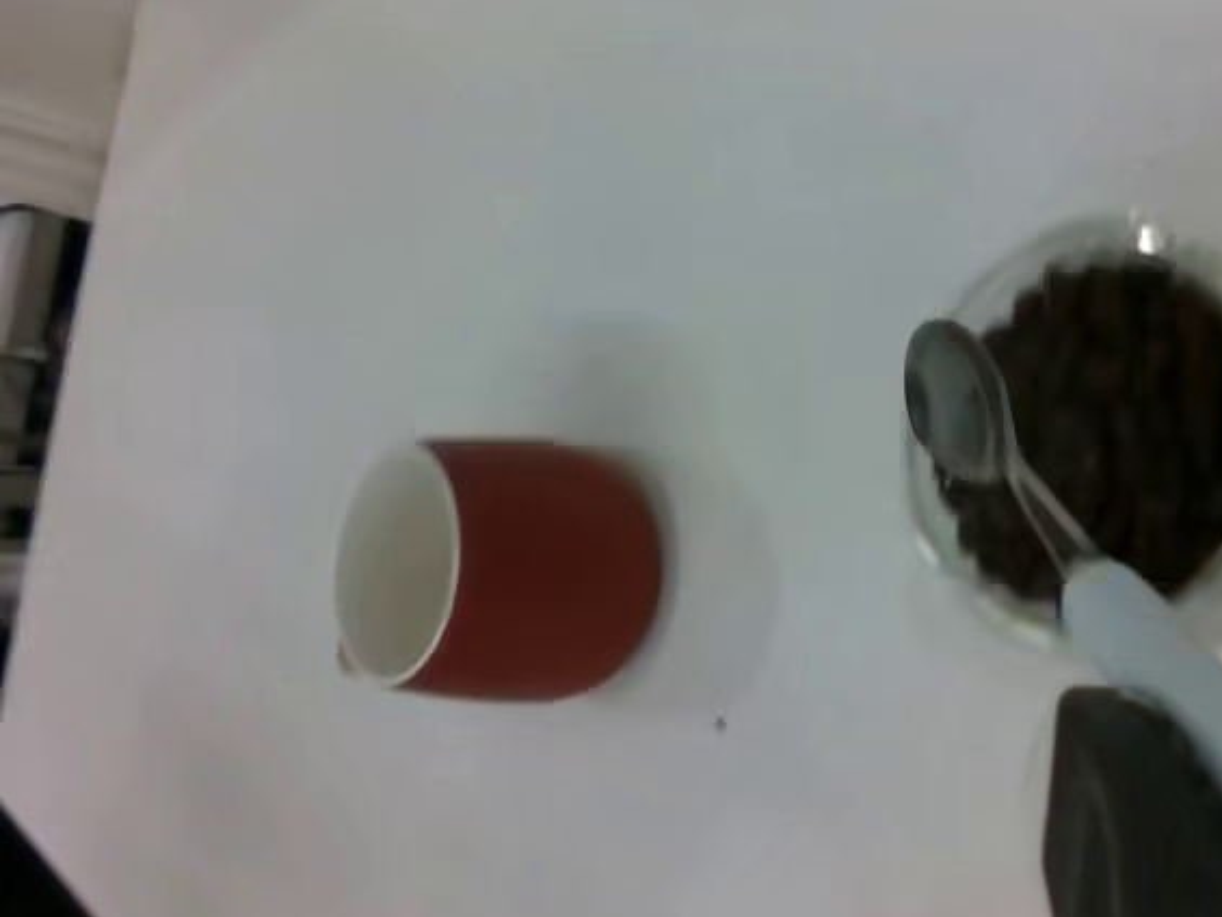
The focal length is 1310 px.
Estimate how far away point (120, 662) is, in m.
0.793
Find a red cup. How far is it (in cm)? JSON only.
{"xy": [498, 572], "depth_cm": 41.0}
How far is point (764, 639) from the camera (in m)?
0.427
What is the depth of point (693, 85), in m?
0.485
